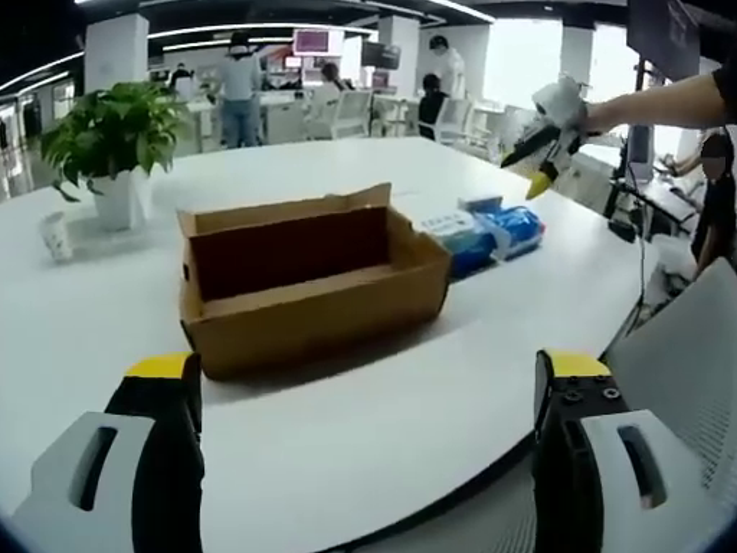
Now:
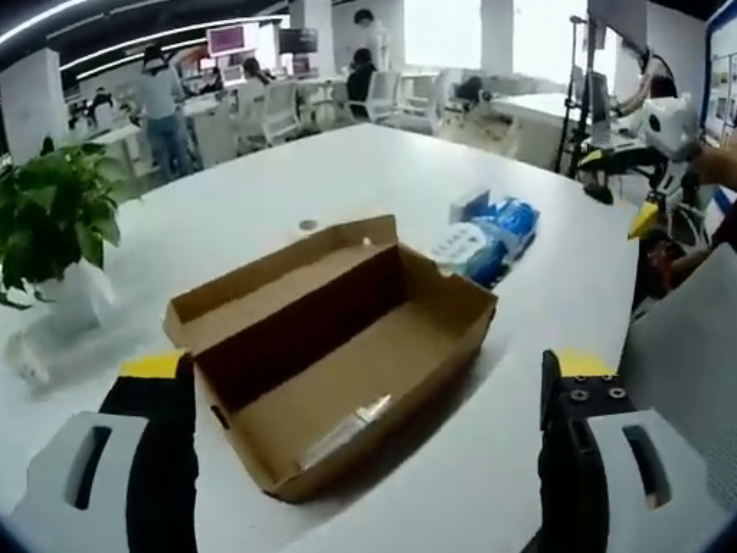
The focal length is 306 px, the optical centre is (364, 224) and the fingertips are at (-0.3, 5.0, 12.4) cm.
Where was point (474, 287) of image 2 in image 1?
[436, 245]
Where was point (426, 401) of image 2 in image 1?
[366, 331]
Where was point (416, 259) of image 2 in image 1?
[398, 219]
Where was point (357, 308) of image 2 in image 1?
[339, 251]
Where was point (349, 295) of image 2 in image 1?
[333, 235]
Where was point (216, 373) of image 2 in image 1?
[205, 258]
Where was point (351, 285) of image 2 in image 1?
[337, 226]
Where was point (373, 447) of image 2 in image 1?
[301, 347]
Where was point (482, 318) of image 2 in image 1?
[433, 268]
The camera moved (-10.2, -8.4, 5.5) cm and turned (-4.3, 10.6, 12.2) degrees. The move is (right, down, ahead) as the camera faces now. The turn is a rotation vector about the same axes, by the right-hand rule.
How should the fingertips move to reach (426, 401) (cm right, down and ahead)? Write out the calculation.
Match in image 1: (366, 331)
Lens distortion: too large to triangulate
Depth ≈ 26.9 cm
Right of the camera ≈ 6.4 cm
Down from the camera ≈ 18.0 cm
From the fingertips = (right, down, depth) − fingertips = (6.4, 18.0, 26.9) − (-0.3, 5.0, 12.4) = (6.7, 13.0, 14.5) cm
Would closing now pinch that exact spot? no
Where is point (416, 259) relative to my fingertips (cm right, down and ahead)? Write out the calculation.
Match in image 1: (398, 219)
Lens distortion: small
With the camera's turn undone = (398, 219) rotated by (4.3, -10.6, -12.2) degrees = (337, 195)
Shift in x = 337 − 416 = -79 px
Pixels from centre = 337 − 364 = -27 px
Depth = (focal length × move right − pixels from centre × move ahead) / shift = (306 × (-10.2) − (-27) × 5.5) / (-79) = (-3121.2 − (-148.5)) / (-79) = -2972.7 / (-79) = 37.6 cm
Right of the camera ≈ 6.6 cm
Down from the camera ≈ 4.4 cm
From the fingertips = (right, down, depth) − fingertips = (6.6, 4.4, 37.6) − (-0.3, 5.0, 12.4) = (6.9, -0.6, 25.2) cm
Would closing now pinch that exact spot? no
